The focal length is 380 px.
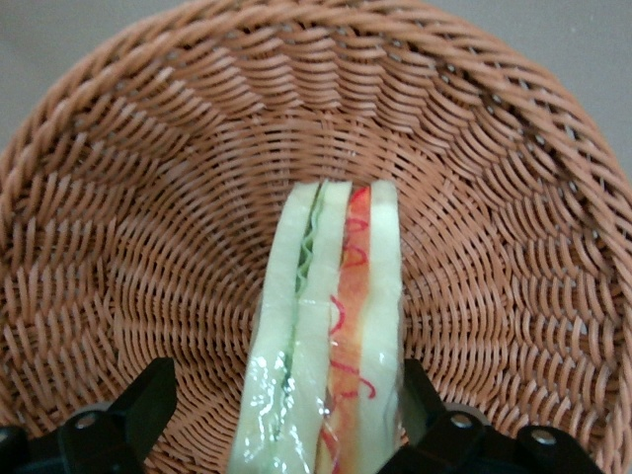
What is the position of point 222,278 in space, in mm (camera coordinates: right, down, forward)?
(-51, 20, 204)

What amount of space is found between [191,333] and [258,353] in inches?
3.66

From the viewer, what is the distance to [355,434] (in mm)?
116

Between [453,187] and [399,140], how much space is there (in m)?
0.035

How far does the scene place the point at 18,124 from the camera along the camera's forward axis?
8.15 inches

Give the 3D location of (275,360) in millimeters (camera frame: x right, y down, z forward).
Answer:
(-14, 39, 127)

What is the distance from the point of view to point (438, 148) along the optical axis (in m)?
0.179

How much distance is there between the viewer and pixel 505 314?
199 mm

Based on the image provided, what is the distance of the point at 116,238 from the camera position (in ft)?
0.667

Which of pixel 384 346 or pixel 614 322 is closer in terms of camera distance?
pixel 384 346

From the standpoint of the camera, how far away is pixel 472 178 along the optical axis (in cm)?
18.1

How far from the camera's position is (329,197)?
6.37 inches

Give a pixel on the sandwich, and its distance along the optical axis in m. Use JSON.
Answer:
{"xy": [332, 316], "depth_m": 0.132}

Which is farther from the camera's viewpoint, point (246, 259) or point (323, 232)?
point (246, 259)

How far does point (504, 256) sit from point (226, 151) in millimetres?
148

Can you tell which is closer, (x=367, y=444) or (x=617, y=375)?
(x=367, y=444)

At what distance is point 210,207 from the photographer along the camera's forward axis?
19.4 centimetres
